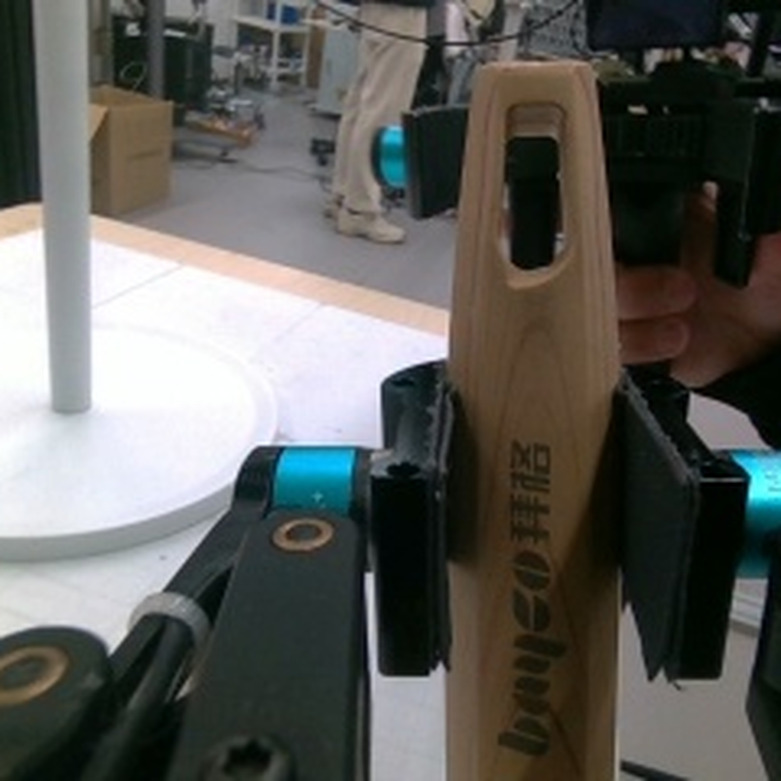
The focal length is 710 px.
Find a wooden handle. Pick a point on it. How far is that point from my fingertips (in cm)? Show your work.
Where the fingertips would meet: pixel (519, 437), depth ≈ 11.4 cm
Wooden handle: pixel (532, 327), depth ≈ 8.2 cm
Ahead = object depth - fingertip depth = 8.2 - 11.4 = -3.2 cm
Right of the fingertips ≈ -0.1 cm
Down from the fingertips ≈ -1.5 cm
Total distance = sqrt(ahead^2 + right^2 + down^2) = sqrt((-3.2)^2 + (-0.1)^2 + (-1.5)^2) = 3.5 cm
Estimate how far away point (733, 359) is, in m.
0.28
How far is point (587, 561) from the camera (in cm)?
8.4
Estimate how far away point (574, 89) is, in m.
0.08
